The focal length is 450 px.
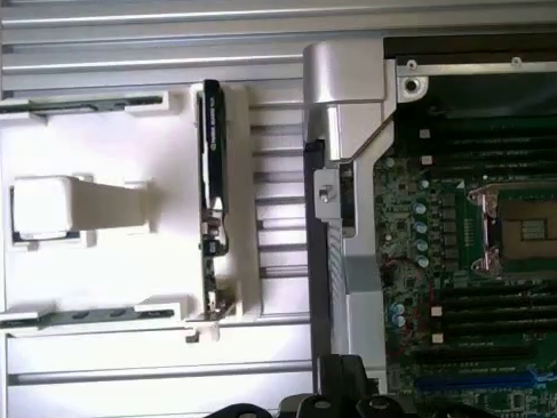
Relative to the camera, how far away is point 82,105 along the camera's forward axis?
365 millimetres

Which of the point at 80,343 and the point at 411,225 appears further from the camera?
the point at 80,343

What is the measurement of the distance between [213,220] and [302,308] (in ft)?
0.40

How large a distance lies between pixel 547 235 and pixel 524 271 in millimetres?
34

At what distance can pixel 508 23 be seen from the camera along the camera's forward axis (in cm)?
36.7

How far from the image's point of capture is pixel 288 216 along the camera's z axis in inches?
14.93

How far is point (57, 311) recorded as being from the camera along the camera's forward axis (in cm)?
38.2

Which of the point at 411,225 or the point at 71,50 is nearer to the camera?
the point at 411,225

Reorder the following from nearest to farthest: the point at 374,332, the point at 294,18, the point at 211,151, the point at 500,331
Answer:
the point at 374,332 → the point at 211,151 → the point at 500,331 → the point at 294,18

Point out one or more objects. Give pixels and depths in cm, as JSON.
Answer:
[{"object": "green motherboard", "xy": [514, 304], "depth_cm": 34.7}]

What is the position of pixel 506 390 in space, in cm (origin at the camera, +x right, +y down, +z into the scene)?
(18.1, 14.4, 34.7)

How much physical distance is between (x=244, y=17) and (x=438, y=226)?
9.43 inches

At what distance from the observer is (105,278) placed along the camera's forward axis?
1.239 ft

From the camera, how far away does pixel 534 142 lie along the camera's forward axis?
1.139 ft

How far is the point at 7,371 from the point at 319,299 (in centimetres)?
26.8

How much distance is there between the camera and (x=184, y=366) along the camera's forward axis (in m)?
0.38

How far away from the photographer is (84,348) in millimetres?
385

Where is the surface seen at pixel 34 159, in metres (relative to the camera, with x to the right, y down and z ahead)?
(-0.202, -0.041, 0.384)
